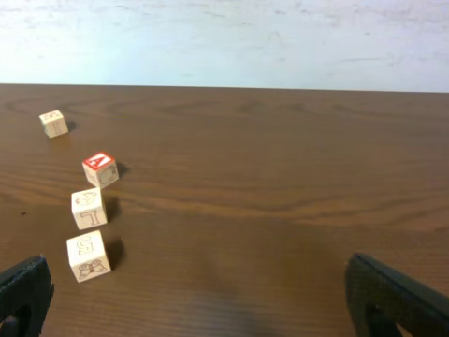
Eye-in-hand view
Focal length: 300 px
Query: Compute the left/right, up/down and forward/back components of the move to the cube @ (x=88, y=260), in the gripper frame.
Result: Left: 9.1 centimeters / down: 11.1 centimeters / forward: 13.1 centimeters
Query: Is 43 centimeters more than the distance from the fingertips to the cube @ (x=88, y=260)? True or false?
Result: True
